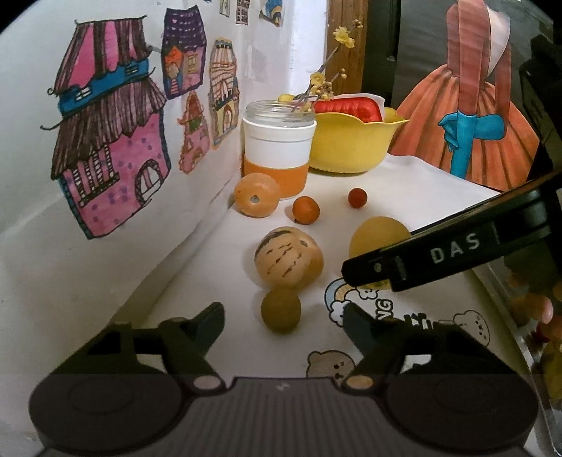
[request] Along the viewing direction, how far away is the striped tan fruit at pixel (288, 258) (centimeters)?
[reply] Maybe 16.9 cm.
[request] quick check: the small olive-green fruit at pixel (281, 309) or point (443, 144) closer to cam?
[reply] I'd say the small olive-green fruit at pixel (281, 309).
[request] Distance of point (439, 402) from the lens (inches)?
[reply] Roughly 1.7 in from the viewpoint.
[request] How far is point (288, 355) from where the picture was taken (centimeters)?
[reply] I'd estimate 15.6 cm.
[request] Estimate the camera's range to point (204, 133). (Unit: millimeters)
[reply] Close to 186 mm.
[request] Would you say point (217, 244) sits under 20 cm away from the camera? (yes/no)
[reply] no
